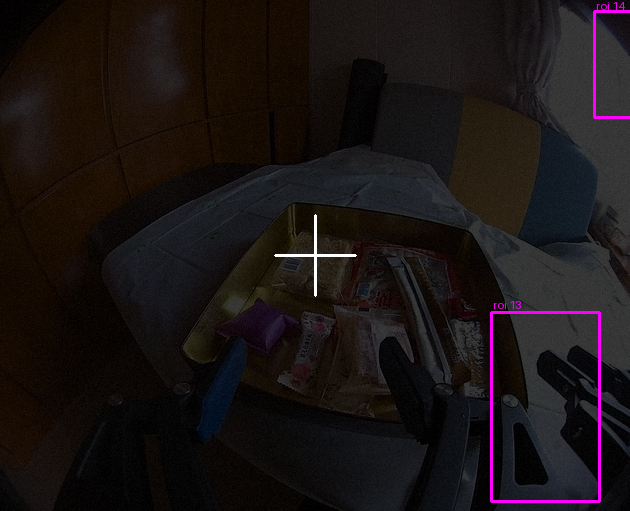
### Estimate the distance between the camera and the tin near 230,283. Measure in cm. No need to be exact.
Roughly 23 centimeters.

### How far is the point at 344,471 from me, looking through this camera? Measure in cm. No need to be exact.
Roughly 13 centimeters.

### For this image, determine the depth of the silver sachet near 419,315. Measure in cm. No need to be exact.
Roughly 21 centimeters.

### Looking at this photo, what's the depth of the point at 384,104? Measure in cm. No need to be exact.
Roughly 92 centimeters.

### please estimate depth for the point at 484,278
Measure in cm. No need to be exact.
Roughly 24 centimeters.

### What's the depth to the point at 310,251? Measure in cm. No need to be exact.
Roughly 30 centimeters.

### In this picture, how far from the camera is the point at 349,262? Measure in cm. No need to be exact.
Roughly 30 centimeters.

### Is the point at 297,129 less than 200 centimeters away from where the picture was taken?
Yes.

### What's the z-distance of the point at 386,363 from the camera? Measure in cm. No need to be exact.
Roughly 10 centimeters.

